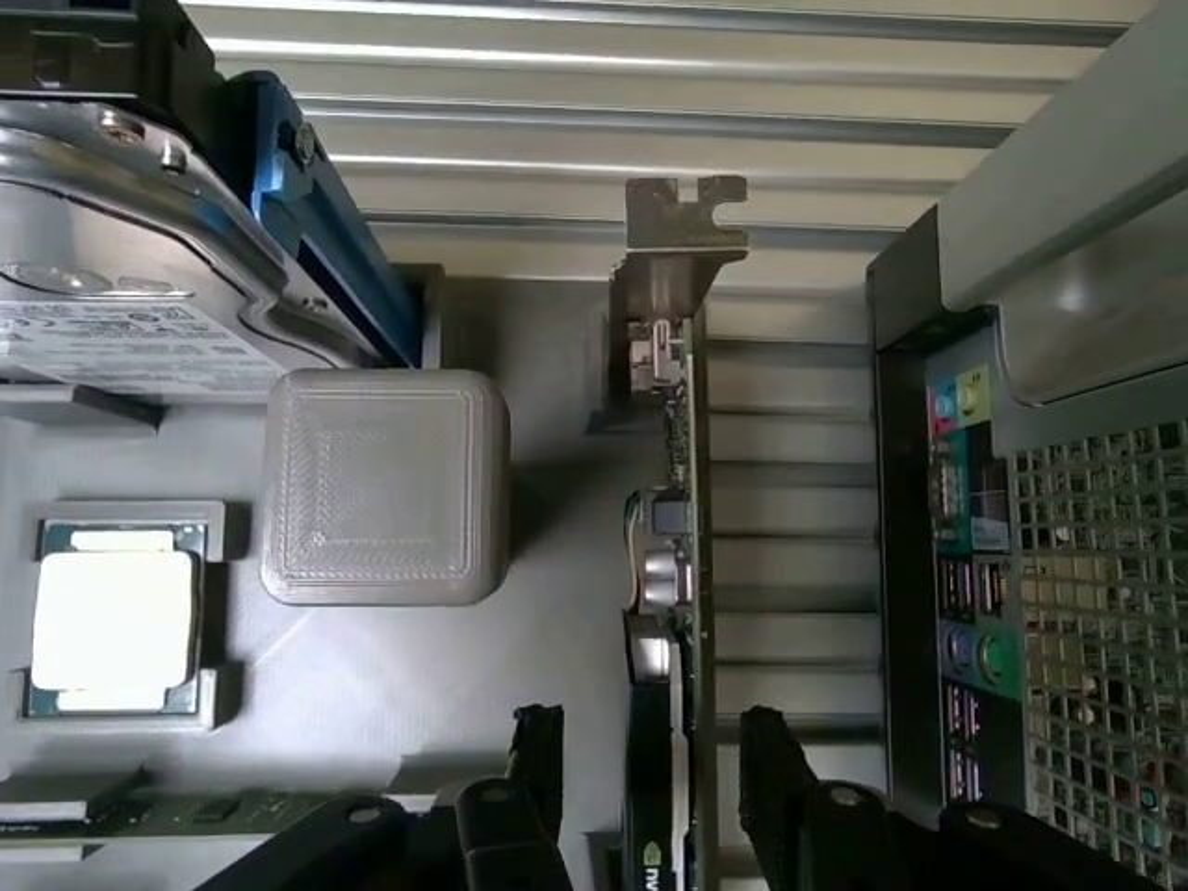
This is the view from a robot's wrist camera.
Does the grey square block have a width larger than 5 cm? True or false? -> false
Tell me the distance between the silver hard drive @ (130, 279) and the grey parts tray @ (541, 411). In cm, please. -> 12.8
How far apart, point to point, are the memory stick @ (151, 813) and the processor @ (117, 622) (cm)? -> 5.3
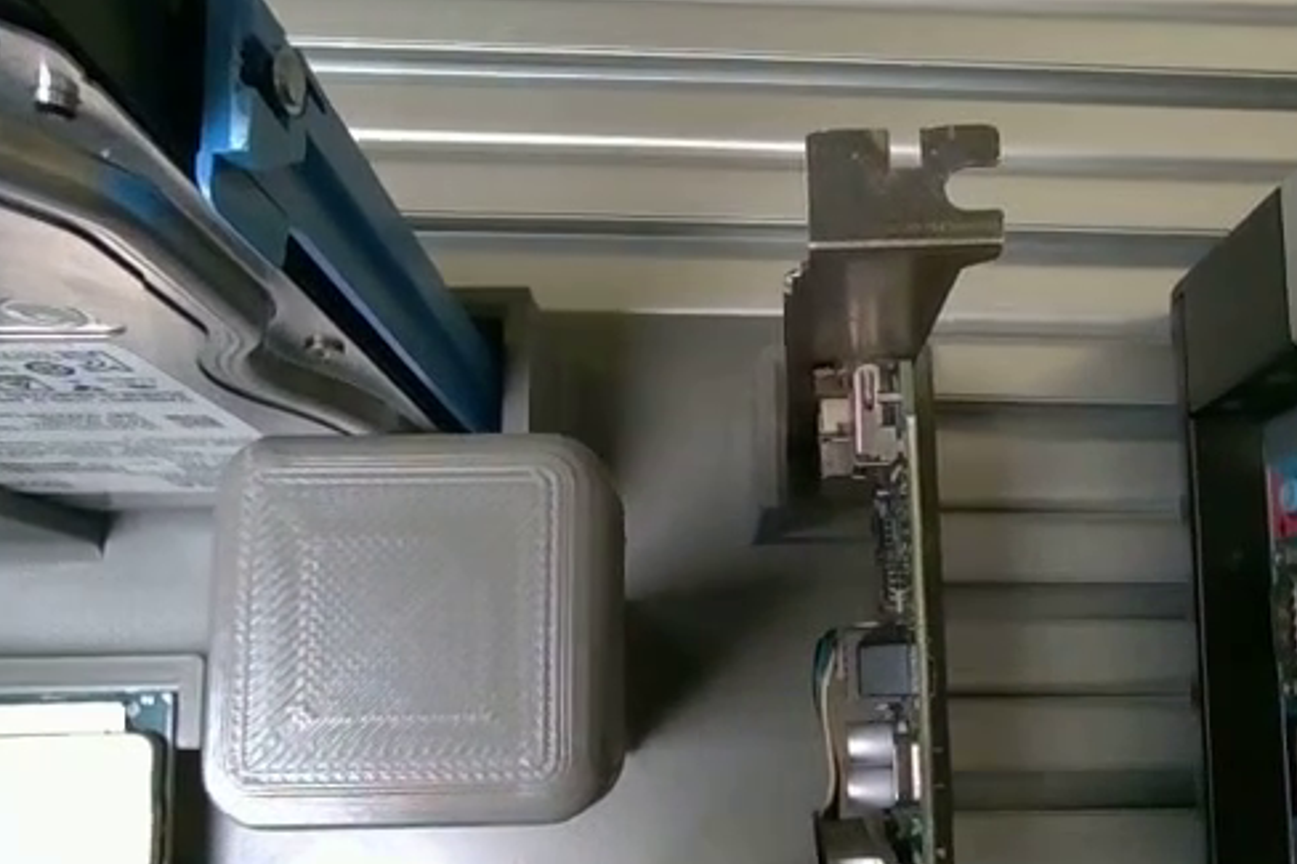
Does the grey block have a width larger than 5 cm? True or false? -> false
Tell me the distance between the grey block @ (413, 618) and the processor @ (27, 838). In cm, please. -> 16.7
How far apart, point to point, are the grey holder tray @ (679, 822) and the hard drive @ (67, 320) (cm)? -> 13.8
